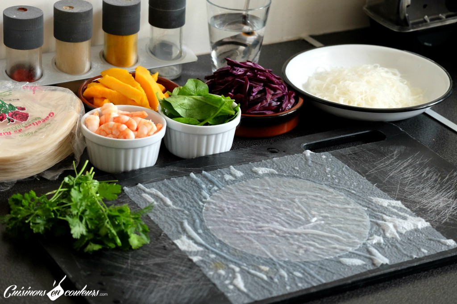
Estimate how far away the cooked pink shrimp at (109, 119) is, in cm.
121.1
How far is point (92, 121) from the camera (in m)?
1.203
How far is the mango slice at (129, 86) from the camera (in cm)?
129.0
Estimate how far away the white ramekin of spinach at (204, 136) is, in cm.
124.5
